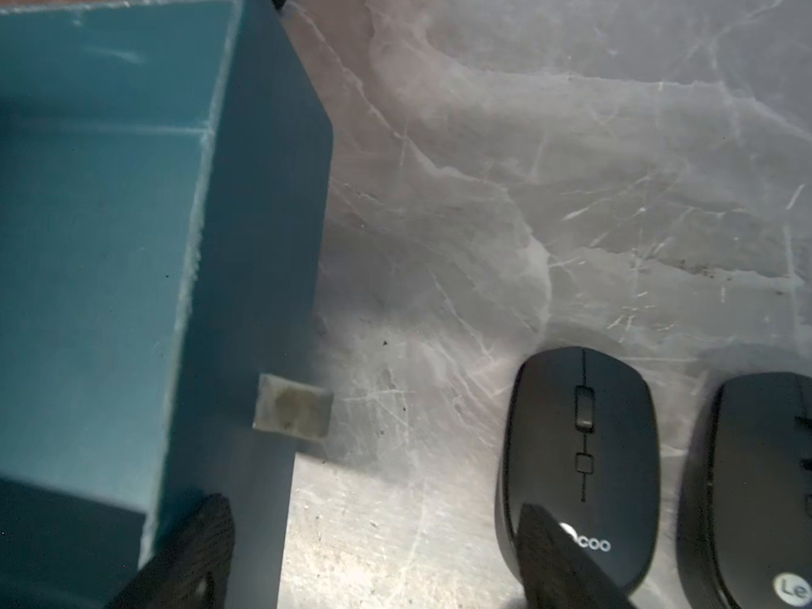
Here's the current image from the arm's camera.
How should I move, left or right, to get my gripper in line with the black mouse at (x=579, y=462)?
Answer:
right
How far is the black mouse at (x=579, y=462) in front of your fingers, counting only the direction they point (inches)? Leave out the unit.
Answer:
2.1
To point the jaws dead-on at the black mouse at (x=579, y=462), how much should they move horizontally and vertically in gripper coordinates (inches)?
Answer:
3.1 right and 1.4 down
